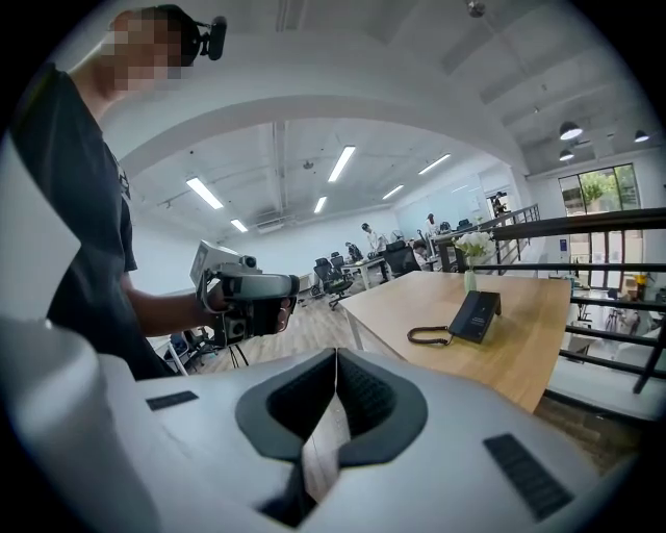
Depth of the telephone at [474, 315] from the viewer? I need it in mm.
404
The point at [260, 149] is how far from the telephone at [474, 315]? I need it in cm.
346.5
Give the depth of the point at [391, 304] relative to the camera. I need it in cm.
87.2
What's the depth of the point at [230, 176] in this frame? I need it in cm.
258.2
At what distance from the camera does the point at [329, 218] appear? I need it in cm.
556.0
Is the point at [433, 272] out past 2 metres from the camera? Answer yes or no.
no
